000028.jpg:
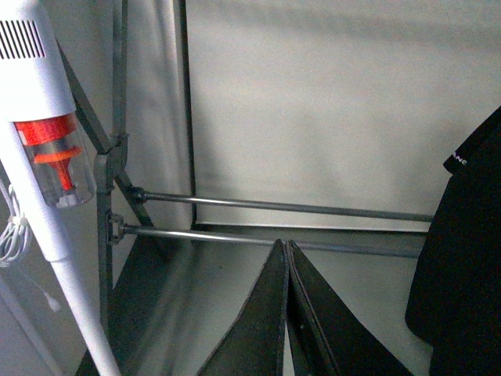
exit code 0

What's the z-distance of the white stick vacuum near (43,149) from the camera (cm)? ~49.2 centimeters
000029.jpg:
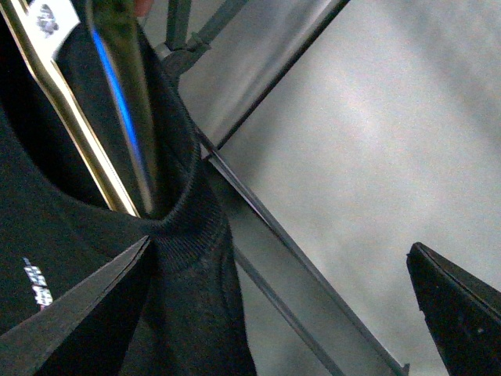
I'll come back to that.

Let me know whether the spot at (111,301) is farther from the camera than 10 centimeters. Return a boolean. false
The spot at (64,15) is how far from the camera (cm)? ~9.6 centimeters
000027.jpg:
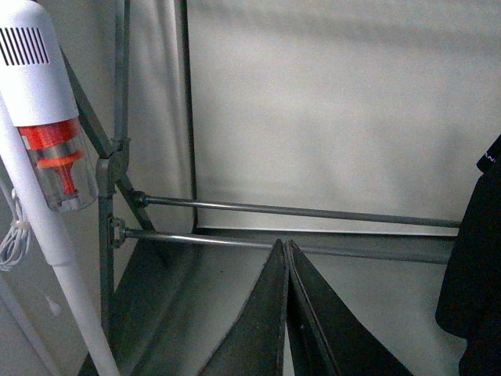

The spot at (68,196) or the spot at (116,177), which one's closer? the spot at (68,196)
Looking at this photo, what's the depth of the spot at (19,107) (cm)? ~45.6 centimeters
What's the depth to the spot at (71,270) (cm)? ~59.2 centimeters
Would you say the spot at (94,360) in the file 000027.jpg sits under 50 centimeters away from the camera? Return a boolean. false
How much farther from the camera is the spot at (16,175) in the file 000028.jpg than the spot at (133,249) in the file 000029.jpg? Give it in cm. 41.1 centimeters
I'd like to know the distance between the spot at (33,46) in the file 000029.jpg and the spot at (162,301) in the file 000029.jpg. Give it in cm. ~9.6 centimeters
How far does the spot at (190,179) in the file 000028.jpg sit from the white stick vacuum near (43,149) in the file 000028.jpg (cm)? ~96.2 centimeters
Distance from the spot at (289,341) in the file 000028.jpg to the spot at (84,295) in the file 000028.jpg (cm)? ~66.4 centimeters
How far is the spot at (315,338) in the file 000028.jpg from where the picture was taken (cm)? ~6.6 centimeters
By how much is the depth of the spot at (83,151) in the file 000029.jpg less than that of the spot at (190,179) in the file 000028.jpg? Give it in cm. 134.8 centimeters
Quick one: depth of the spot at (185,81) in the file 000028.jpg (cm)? ~121.3 centimeters
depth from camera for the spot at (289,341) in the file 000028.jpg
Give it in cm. ~8.6 centimeters
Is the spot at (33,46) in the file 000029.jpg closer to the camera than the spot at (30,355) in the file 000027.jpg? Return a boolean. true
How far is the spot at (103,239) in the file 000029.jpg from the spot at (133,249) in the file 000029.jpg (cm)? ~3.1 centimeters
